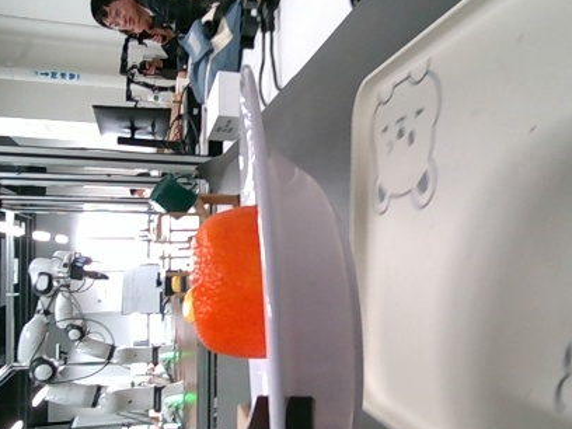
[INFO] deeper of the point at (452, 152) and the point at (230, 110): The point at (230, 110).
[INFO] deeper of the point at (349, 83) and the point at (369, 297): The point at (349, 83).
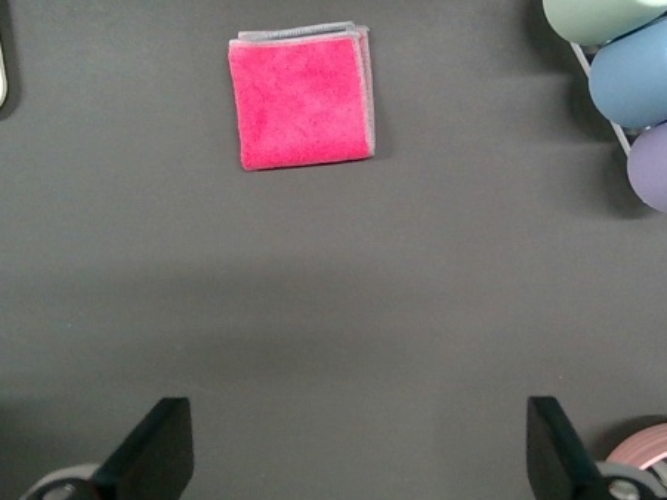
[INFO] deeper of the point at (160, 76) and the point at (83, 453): The point at (83, 453).
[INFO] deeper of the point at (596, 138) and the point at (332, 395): The point at (332, 395).
